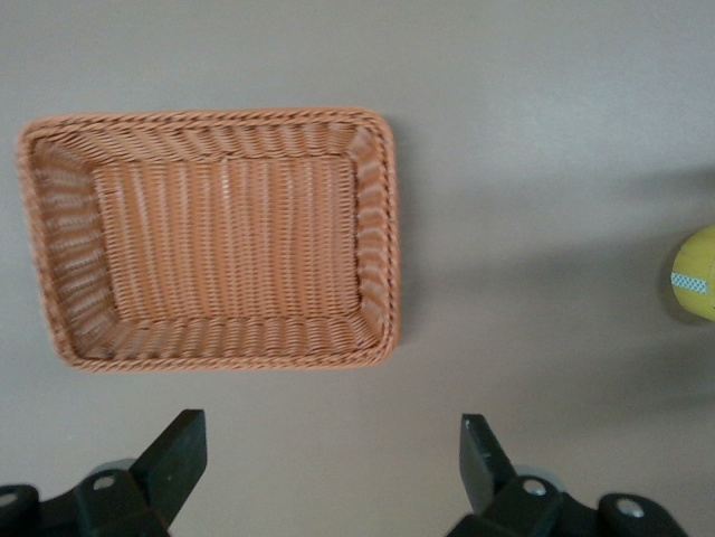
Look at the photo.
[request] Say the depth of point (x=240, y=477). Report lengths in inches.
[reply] 20.4 in.
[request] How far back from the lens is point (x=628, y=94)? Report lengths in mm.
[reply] 446 mm.
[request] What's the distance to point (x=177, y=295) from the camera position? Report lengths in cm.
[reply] 47.4 cm.
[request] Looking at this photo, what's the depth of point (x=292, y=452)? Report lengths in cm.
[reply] 51.4 cm.
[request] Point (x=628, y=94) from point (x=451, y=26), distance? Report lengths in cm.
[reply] 19.7 cm.
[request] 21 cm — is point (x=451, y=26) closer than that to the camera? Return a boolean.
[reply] False
